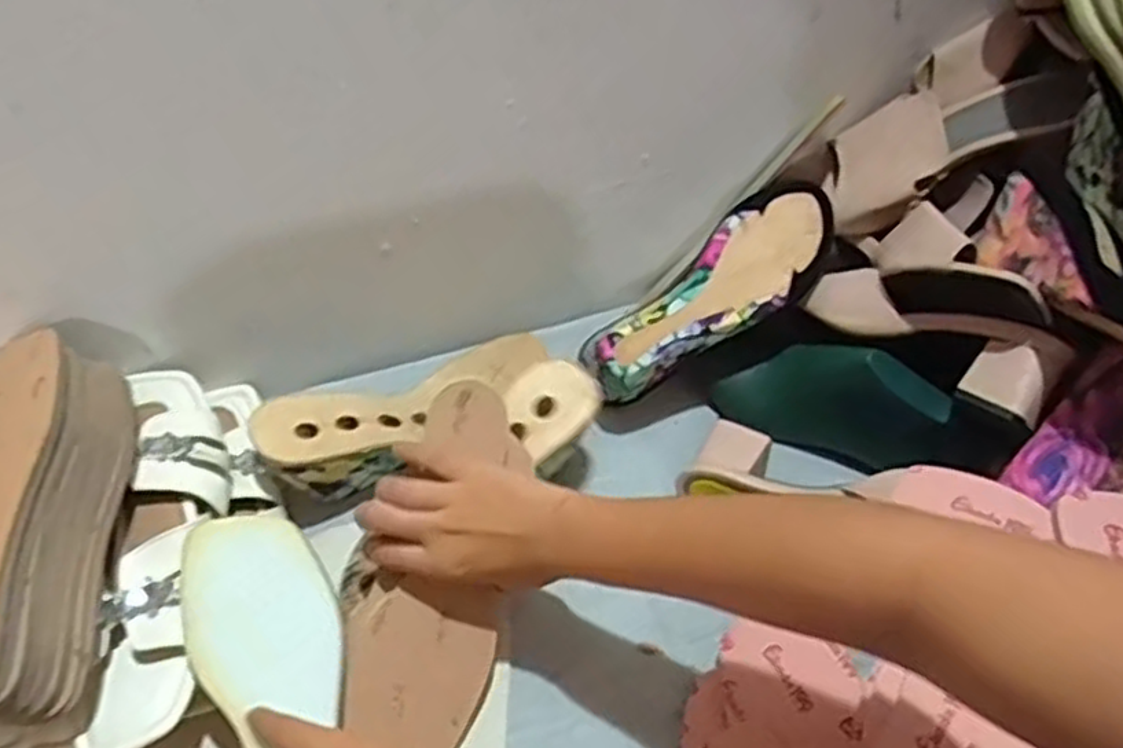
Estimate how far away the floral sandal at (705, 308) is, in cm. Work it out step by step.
Opposite edges: (580, 364), (831, 206)
Actual span ≈ 22.4 cm
Span in the image = √((831 - 580)² + (364 - 206)²) = 297 px
Focal length ≈ 890 px
Distance from the camera = focal length · actual span / span in the image = 890 · 22.4 / 297 = 67.1 cm
